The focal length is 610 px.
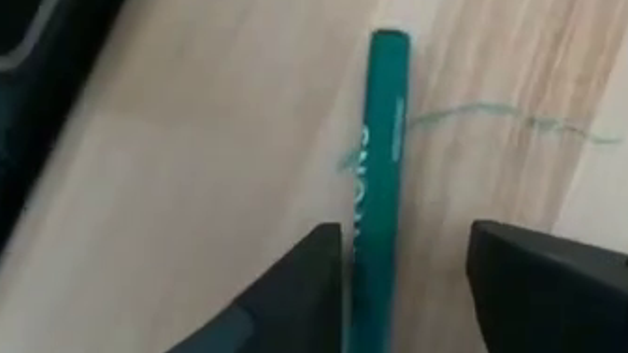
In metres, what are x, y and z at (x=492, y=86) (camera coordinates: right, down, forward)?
(0.033, -0.017, 0.108)

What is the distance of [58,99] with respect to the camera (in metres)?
0.12

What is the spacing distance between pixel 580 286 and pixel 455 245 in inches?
1.57

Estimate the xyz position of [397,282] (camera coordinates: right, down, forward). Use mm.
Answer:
(15, 19, 106)

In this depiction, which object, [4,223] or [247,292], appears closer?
[247,292]

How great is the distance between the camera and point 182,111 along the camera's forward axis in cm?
11.8

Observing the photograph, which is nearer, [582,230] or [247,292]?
[247,292]

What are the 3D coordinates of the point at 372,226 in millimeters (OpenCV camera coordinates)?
(10, 9, 105)

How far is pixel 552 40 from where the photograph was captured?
4.23 inches

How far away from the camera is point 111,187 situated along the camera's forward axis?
11.9 centimetres

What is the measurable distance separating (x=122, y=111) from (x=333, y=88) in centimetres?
4.2

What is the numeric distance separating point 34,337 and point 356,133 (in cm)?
7.2

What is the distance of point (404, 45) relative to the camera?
0.356 ft

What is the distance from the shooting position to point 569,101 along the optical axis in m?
0.11

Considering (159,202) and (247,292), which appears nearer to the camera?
(247,292)

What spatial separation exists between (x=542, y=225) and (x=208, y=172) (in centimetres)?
6.2

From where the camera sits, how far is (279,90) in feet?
0.38

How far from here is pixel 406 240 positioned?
0.11 metres

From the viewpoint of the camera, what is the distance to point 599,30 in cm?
10.6

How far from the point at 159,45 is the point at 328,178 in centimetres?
4.3

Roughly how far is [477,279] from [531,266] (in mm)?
20
